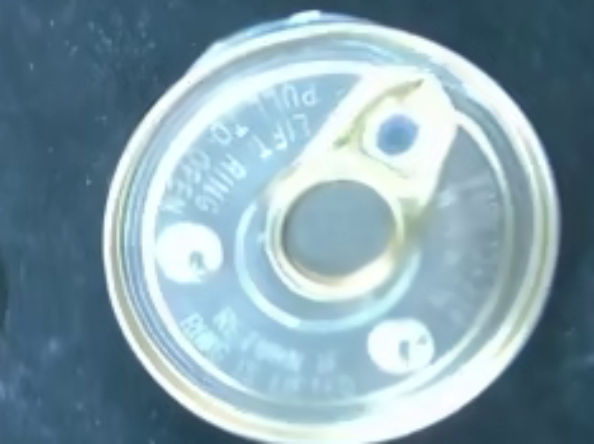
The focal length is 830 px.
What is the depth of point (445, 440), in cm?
17.2
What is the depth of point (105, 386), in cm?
17.0
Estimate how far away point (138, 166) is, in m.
0.114
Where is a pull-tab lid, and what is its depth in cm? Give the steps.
Pixel: (328, 224)
Edges: (172, 88), (489, 385)
Span in pixels = sqrt((489 - 172)^2 + (385 - 88)^2) = 434 px
Actual span: about 6.5 cm
Depth = focal length * actual span / span in pixels = 830 * 6.5 / 434 = 12.4 cm
